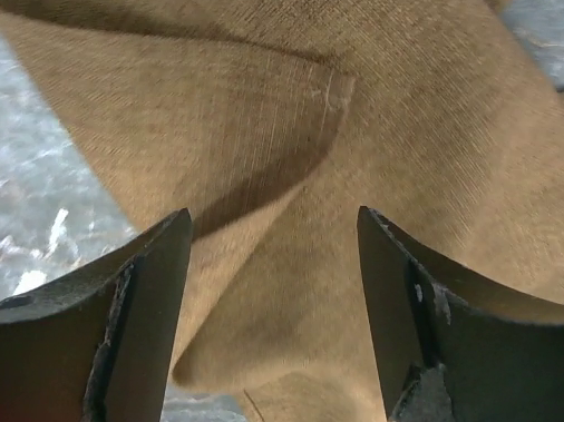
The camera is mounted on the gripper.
distance from fingertips to the cloth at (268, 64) (millimetres)? I'd put it at 57 mm.
